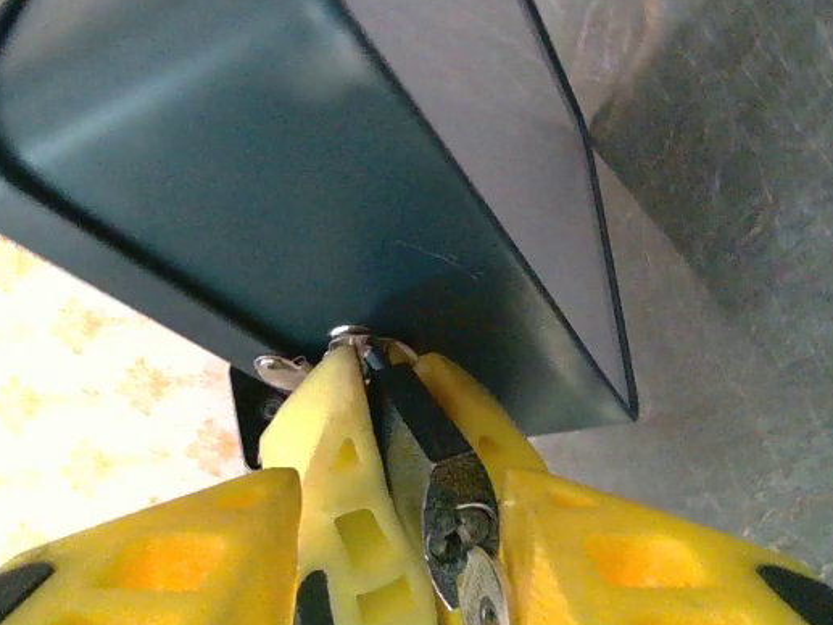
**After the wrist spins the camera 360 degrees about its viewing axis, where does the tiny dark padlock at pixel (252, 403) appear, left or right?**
Left

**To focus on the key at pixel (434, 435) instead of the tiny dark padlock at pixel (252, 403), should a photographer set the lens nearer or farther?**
Nearer

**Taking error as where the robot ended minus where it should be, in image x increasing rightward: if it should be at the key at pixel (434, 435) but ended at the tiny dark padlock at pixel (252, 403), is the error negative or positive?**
Negative

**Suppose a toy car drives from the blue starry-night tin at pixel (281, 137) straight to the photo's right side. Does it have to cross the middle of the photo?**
Yes

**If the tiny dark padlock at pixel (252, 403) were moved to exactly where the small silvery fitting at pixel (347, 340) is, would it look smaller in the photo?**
No

